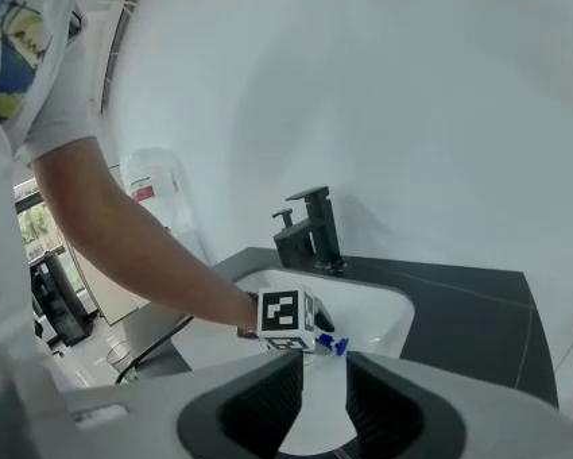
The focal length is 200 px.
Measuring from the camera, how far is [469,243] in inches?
10.84

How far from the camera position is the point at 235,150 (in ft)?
2.089

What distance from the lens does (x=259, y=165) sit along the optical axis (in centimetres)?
58.7

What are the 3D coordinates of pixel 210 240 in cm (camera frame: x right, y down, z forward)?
(-35.6, 5.0, 95.4)

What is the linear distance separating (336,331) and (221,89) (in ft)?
2.506

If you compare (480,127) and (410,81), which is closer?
(480,127)

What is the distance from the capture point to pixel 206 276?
10.29 inches

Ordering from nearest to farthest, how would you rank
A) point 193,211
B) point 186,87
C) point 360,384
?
point 360,384, point 186,87, point 193,211

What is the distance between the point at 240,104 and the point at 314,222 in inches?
17.02

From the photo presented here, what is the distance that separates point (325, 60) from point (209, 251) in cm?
91.6

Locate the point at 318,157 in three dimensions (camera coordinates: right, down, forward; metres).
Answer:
(0.071, -0.167, 0.455)

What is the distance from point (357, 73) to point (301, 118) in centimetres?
16.1

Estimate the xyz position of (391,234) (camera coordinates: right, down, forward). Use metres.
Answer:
(0.218, 0.007, 0.387)

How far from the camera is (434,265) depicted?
0.329m

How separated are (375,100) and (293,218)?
355mm

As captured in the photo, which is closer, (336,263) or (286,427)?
(286,427)

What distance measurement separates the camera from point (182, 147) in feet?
2.875

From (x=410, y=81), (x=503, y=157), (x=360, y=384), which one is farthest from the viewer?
(x=410, y=81)

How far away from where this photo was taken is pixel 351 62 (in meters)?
0.330

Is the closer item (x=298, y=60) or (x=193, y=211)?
(x=298, y=60)

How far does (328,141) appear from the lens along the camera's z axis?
424mm

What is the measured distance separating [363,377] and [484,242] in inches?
14.36

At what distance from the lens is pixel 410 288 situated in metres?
0.298
